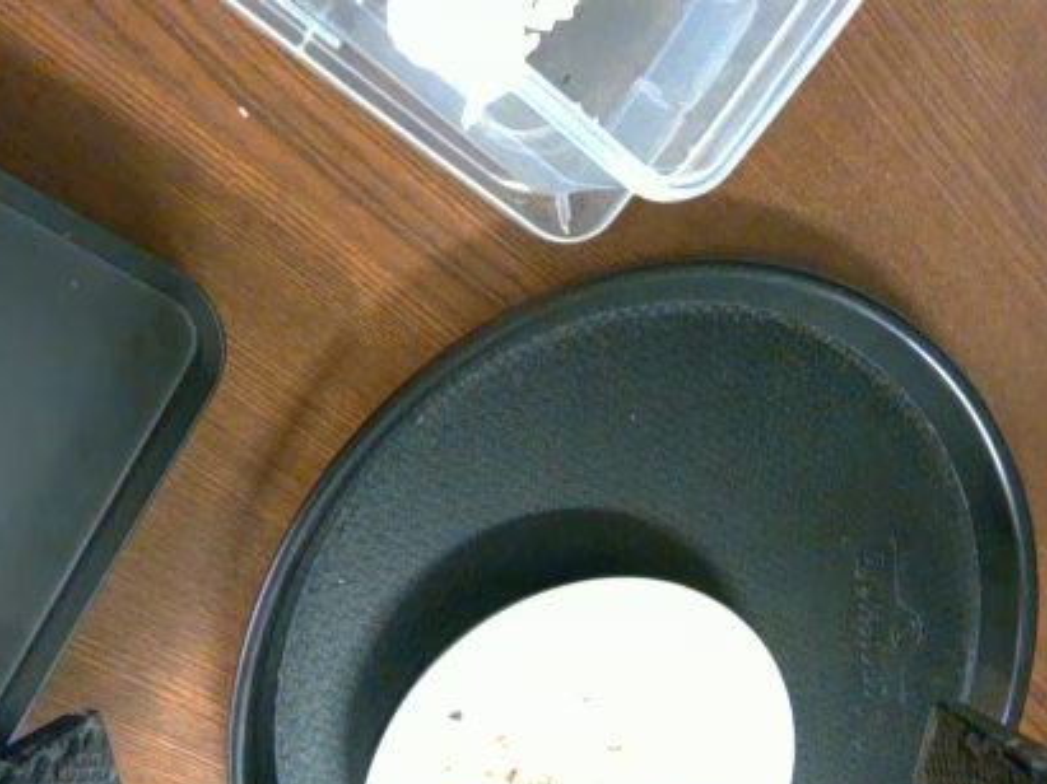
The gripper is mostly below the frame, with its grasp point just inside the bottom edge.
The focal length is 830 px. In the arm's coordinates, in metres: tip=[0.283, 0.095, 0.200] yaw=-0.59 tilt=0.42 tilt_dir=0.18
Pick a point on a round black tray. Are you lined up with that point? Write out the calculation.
Round black tray: at (701, 428)
Where the gripper would land: (341, 462)
Gap right in the image ≈ 0.144 m
Gap up in the image ≈ 0.006 m
Image right, in the arm's axes = (cos(yaw), sin(yaw)) = (cos(-0.59), sin(-0.59)) = (0.831, -0.556)
Image up, in the arm's axes = (-sin(yaw), cos(yaw)) = (0.556, 0.831)
Move = gap right × image right + gap up × image up = 0.144 × (0.831, -0.556) + 0.006 × (0.556, 0.831) = (0.123, -0.075) m
Target = tip + move = (0.283, 0.095) + (0.123, -0.075) = (0.406, 0.020) m
Distance to move = √(0.123² + (-0.075)²) = 0.144 m
Lined up (within 0.02 m)? 0.144 ≥ 0.02, so no
